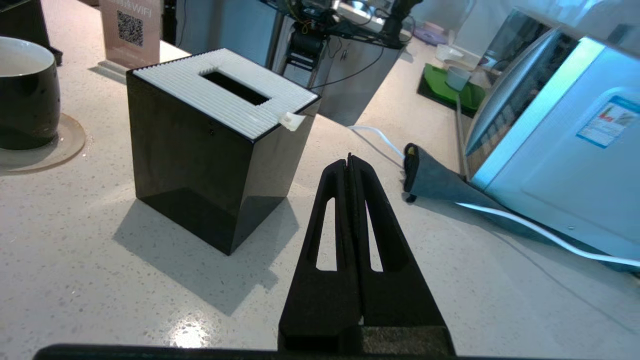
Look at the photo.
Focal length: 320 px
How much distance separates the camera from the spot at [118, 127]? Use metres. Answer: around 0.430 m
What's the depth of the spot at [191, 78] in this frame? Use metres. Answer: around 0.287 m
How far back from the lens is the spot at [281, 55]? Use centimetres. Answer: around 162.6 cm
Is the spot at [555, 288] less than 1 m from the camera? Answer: yes
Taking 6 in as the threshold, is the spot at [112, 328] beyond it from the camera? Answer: yes
